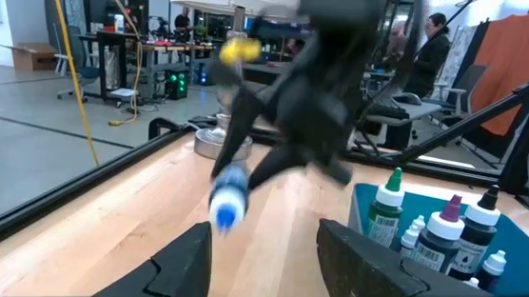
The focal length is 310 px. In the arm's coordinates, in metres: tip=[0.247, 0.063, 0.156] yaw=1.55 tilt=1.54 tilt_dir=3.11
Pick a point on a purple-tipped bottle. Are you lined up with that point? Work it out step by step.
Purple-tipped bottle: at (437, 246)
Where the gripper would land if lowered vertically: below the image
Offset right in the image ≈ 0.193 m
Offset up in the image ≈ 0.147 m
Image right, in the arm's axes = (cos(yaw), sin(yaw)) = (cos(1.55), sin(1.55)) = (0.021, 1.000)
Image up, in the arm's axes = (-sin(yaw), cos(yaw)) = (-1.000, 0.021)
Move = offset right × image right + offset up × image up = 0.193 × (0.021, 1.000) + 0.147 × (-1.000, 0.021) = (-0.143, 0.196) m
Goal = tip + move = (0.247, 0.063) + (-0.143, 0.196) = (0.104, 0.259) m
Length of the move = √((-0.143)² + 0.196²) = 0.243 m
Lined up (within 0.02 m)? 0.243 ≥ 0.02, so no
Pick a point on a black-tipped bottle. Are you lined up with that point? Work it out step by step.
Black-tipped bottle: at (481, 215)
Where the gripper would land if lowered vertically: below the image
Offset right in the image ≈ 0.250 m
Offset up in the image ≈ 0.176 m
Image right, in the arm's axes = (cos(yaw), sin(yaw)) = (cos(1.55), sin(1.55)) = (0.021, 1.000)
Image up, in the arm's axes = (-sin(yaw), cos(yaw)) = (-1.000, 0.021)
Move = offset right × image right + offset up × image up = 0.250 × (0.021, 1.000) + 0.176 × (-1.000, 0.021) = (-0.171, 0.254) m
Goal = tip + move = (0.247, 0.063) + (-0.171, 0.254) = (0.076, 0.317) m
Length of the move = √((-0.171)² + 0.254²) = 0.306 m
Lined up (within 0.02 m)? 0.306 ≥ 0.02, so no
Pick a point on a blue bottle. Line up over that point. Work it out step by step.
Blue bottle: at (227, 204)
Where the gripper would land if lowered vertically: below the image
Offset right in the image ≈ -0.008 m
Offset up in the image ≈ 0.115 m
Image right, in the arm's axes = (cos(yaw), sin(yaw)) = (cos(1.55), sin(1.55)) = (0.021, 1.000)
Image up, in the arm's axes = (-sin(yaw), cos(yaw)) = (-1.000, 0.021)
Move = offset right × image right + offset up × image up = -0.008 × (0.021, 1.000) + 0.115 × (-1.000, 0.021) = (-0.115, -0.006) m
Goal = tip + move = (0.247, 0.063) + (-0.115, -0.006) = (0.132, 0.057) m
Length of the move = √((-0.115)² + (-0.006)²) = 0.115 m
Already lined up (within 0.02 m)? 0.115 ≥ 0.02, so no
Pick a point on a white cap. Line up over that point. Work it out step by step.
White cap: at (494, 265)
Where the gripper would land if lowered vertically: below the image
Offset right in the image ≈ 0.285 m
Offset up in the image ≈ 0.173 m
Image right, in the arm's axes = (cos(yaw), sin(yaw)) = (cos(1.55), sin(1.55)) = (0.021, 1.000)
Image up, in the arm's axes = (-sin(yaw), cos(yaw)) = (-1.000, 0.021)
Move = offset right × image right + offset up × image up = 0.285 × (0.021, 1.000) + 0.173 × (-1.000, 0.021) = (-0.167, 0.289) m
Goal = tip + move = (0.247, 0.063) + (-0.167, 0.289) = (0.080, 0.352) m
Length of the move = √((-0.167)² + 0.289²) = 0.334 m
Already lined up (within 0.02 m)? 0.334 ≥ 0.02, so no
